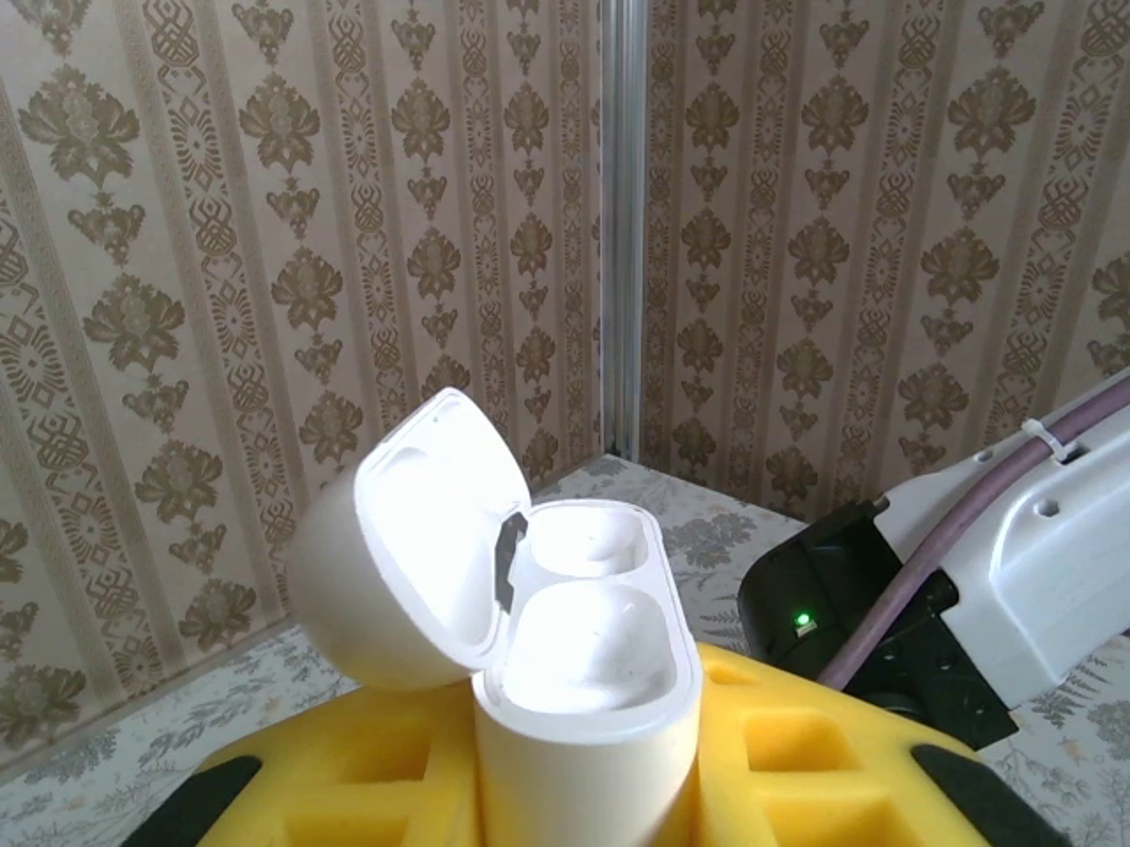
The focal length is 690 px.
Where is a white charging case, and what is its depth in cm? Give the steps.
Location: (587, 671)
Edge pixels: (371, 452), (676, 799)
Size in pixels = √((676 - 371)² + (799 - 452)²) = 462 px
True size ≈ 4.1 cm
Distance from the camera = focal length · true size / size in pixels = 690 · 4.1 / 462 = 6.1 cm
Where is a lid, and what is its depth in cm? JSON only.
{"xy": [436, 489], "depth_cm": 7.4}
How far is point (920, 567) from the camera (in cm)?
20.3
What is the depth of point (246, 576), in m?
0.637
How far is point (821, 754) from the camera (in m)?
0.067
